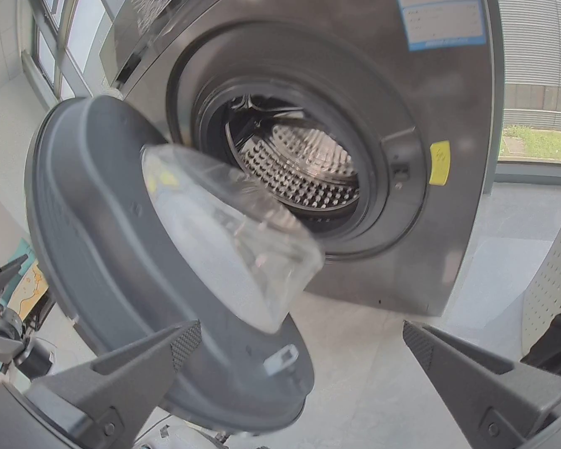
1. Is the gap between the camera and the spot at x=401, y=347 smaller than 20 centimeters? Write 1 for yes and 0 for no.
0
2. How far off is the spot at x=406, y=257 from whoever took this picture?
33.5 centimeters
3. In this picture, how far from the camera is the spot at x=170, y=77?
26.8 centimeters
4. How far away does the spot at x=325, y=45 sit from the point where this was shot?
16.1 centimeters
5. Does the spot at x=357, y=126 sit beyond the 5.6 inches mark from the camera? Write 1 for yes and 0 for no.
1
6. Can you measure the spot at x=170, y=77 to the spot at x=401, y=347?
74.3 centimeters
